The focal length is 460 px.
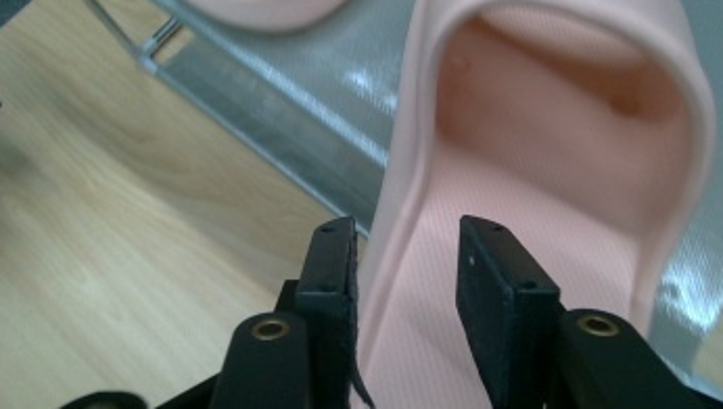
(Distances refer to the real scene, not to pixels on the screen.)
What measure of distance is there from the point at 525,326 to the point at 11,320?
0.458m

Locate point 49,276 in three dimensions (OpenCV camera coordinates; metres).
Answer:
(-0.271, 0.063, 0.395)

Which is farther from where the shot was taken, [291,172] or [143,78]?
[143,78]

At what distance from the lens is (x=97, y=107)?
0.441 metres

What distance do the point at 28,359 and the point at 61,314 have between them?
4.4 centimetres

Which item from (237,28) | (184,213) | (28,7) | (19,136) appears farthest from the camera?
(28,7)

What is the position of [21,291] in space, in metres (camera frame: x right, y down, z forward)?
(-0.293, 0.075, 0.394)

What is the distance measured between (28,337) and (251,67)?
1.102 ft

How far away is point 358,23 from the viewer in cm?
20.7

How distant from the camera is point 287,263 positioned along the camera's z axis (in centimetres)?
37.9

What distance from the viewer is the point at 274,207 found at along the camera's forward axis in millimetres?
395

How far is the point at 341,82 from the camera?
0.202 metres

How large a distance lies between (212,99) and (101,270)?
180 mm

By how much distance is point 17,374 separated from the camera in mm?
372

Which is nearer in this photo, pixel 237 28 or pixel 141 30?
pixel 237 28

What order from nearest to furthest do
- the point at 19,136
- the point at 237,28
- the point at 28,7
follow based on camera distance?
1. the point at 237,28
2. the point at 19,136
3. the point at 28,7

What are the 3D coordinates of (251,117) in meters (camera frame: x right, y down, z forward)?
(-0.099, -0.079, 0.418)

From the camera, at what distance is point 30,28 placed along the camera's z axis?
47.7 centimetres

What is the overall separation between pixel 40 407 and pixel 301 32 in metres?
0.368

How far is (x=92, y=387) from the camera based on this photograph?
36.3cm

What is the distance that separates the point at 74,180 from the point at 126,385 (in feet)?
0.631

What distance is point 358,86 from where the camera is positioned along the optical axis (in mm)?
200

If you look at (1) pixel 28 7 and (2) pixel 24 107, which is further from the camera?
(1) pixel 28 7
